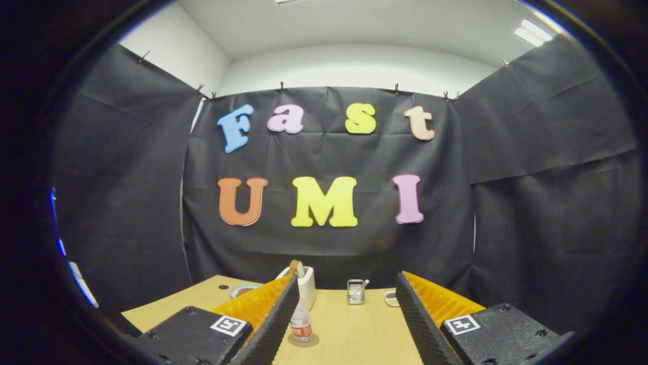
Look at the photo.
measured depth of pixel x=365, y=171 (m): 1.110
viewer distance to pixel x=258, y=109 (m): 1.350
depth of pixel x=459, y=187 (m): 0.985
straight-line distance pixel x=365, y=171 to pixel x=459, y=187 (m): 0.573
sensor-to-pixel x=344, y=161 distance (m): 1.144
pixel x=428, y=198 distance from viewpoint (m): 1.012
